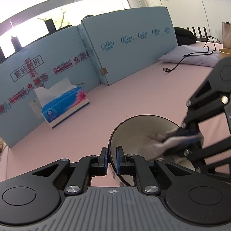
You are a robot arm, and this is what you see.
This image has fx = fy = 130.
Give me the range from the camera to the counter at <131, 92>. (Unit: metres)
Approx. 0.415 m

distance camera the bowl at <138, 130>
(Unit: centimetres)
Approx. 18.6 cm

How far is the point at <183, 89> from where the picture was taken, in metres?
Approx. 0.336 m

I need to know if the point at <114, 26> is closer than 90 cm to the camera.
Yes

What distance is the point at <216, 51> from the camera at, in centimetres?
Approx. 41.9 cm

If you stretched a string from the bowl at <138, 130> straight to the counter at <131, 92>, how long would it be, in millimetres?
Approx. 248 mm

